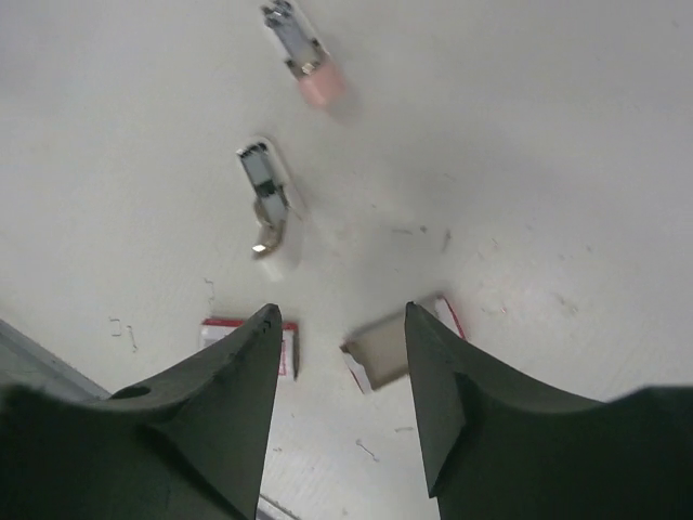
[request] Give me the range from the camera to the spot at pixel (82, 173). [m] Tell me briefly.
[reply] 0.309 m, roughly.
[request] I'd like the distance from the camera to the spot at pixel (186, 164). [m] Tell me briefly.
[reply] It's roughly 0.294 m from the lens.
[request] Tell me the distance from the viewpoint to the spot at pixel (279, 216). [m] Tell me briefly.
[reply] Roughly 0.270 m from the viewpoint.
